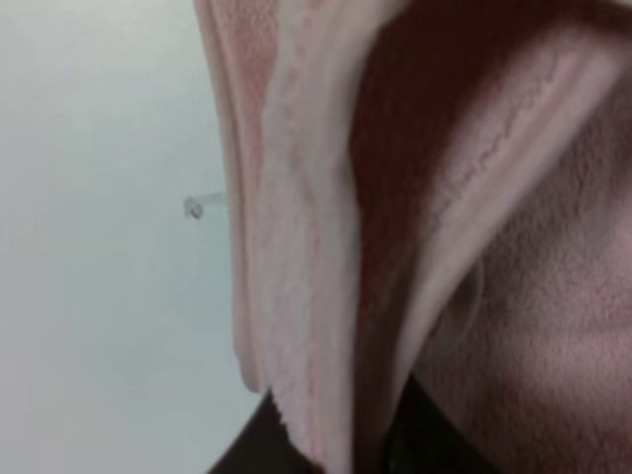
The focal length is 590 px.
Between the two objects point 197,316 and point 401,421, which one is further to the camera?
point 197,316

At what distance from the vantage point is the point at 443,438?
8.8cm

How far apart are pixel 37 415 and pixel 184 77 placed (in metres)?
0.14

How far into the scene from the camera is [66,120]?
19.8cm

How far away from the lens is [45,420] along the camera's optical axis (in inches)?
8.97

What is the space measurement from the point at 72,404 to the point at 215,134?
0.12 metres

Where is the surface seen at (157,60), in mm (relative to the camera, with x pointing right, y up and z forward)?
(-50, 58, 191)

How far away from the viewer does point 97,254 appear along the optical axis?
208 mm

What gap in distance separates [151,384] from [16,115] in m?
0.10

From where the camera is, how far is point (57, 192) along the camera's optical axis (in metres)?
0.20

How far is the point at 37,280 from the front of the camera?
213mm

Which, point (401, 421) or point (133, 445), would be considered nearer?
point (401, 421)

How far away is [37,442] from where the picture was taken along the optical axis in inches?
9.11

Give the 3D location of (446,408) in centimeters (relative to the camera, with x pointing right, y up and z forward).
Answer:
(3.6, -4.5, 16.1)

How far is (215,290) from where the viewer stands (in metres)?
0.21

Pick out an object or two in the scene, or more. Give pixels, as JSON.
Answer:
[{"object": "towel", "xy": [287, 197]}]

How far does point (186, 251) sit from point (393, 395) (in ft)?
0.40
